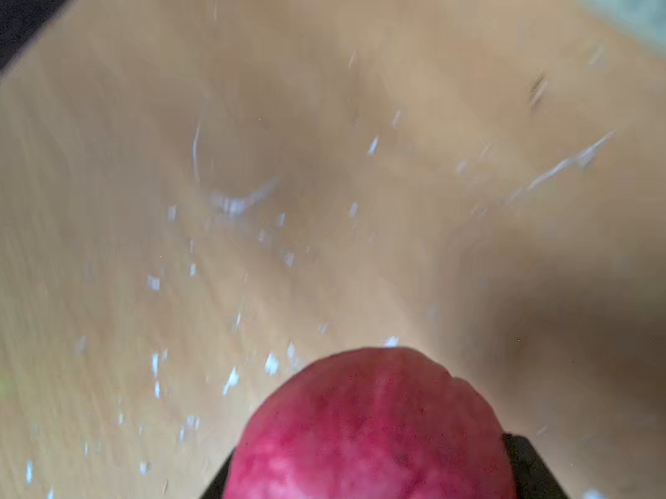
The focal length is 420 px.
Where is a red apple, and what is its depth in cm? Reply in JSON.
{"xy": [369, 472], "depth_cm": 6.4}
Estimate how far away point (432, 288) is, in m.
0.213
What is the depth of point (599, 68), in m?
0.214
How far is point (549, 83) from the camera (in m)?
0.221
